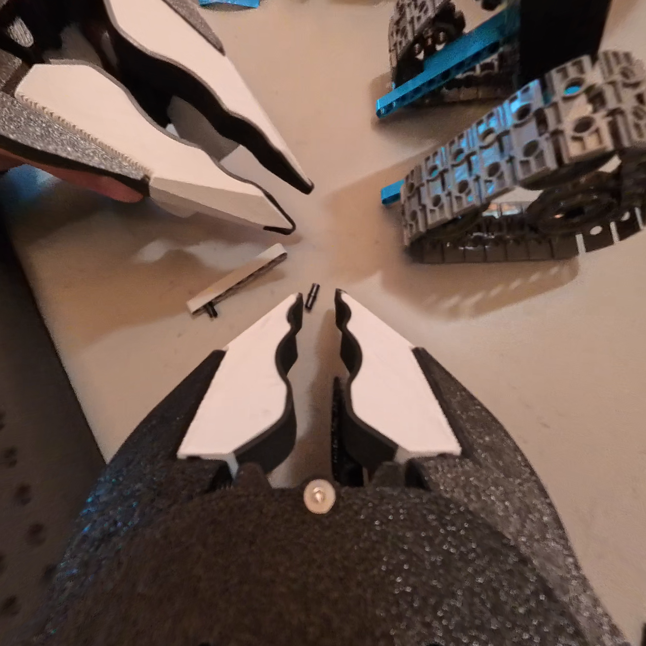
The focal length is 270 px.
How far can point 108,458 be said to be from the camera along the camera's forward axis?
0.524ft

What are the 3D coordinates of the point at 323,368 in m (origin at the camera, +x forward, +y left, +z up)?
(0.161, 0.000, -0.027)

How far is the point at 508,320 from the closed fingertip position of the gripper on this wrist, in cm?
10.9

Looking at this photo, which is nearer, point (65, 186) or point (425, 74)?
point (425, 74)

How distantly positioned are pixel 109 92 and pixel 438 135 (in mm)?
184

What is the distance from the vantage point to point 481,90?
184mm

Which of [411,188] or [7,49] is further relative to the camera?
[411,188]

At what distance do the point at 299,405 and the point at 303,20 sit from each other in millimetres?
293

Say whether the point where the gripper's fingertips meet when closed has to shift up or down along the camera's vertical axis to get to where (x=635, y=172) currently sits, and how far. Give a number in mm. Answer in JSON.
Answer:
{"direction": "up", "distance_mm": 44}

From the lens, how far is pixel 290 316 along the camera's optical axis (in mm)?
114

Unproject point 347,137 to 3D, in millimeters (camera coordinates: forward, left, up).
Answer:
(191, -17, 130)

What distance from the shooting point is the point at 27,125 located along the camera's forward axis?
0.09m

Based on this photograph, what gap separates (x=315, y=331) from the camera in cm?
16.5

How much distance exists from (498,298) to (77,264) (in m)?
0.28

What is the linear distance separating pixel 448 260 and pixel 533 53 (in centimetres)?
8.9

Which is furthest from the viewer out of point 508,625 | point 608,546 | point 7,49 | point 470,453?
point 608,546

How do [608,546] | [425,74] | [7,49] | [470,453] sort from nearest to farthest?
[470,453]
[7,49]
[608,546]
[425,74]

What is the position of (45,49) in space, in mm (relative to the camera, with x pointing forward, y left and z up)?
(101, 103, 102)

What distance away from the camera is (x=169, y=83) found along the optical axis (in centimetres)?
11.6

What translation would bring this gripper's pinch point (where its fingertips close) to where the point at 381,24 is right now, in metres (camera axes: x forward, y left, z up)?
(0.055, -0.045, 0.213)

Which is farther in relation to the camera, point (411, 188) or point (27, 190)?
point (27, 190)

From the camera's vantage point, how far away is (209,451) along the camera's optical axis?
63 mm

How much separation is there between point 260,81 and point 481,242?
201 mm

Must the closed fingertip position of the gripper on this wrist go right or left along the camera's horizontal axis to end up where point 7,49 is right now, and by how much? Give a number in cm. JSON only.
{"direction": "left", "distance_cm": 10.2}

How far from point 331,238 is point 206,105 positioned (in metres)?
0.09

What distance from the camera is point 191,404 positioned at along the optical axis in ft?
0.24

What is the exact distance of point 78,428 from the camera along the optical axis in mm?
157
